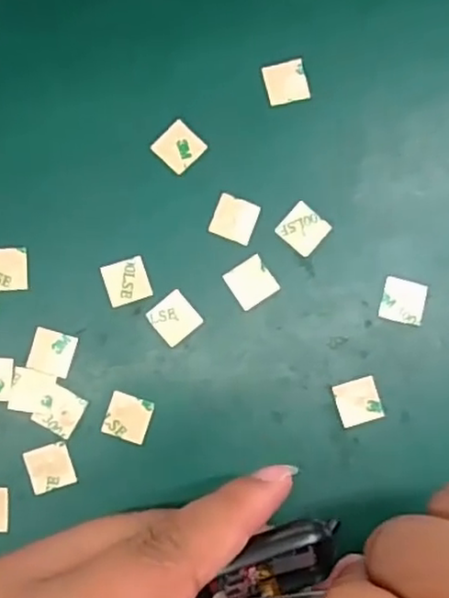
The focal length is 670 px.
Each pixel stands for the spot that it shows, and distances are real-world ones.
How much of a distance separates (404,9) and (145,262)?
5.41 inches

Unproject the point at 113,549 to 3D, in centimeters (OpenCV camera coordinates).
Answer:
(-2.9, 6.6, 16.9)

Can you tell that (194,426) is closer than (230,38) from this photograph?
Yes

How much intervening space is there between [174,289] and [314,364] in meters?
0.06

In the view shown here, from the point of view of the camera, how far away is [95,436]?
231mm

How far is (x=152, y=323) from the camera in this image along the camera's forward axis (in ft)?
0.79

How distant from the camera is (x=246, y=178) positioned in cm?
25.3

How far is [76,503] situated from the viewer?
0.23 metres

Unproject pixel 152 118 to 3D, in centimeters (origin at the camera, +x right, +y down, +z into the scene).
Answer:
(-2.7, -6.6, 25.3)

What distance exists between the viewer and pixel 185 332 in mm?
240

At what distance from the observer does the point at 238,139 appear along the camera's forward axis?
25.5cm

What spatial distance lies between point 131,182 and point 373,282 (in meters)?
0.10

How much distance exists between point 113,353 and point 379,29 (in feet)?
0.52

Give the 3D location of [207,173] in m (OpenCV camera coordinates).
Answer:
(-0.007, -0.046, 0.252)

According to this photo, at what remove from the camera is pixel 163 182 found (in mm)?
249

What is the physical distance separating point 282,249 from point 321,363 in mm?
44

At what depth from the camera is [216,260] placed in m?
0.25

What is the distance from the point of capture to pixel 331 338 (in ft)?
0.81

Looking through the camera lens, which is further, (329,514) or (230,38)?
(230,38)

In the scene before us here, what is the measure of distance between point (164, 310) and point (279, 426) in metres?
0.06

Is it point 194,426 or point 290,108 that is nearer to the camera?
point 194,426
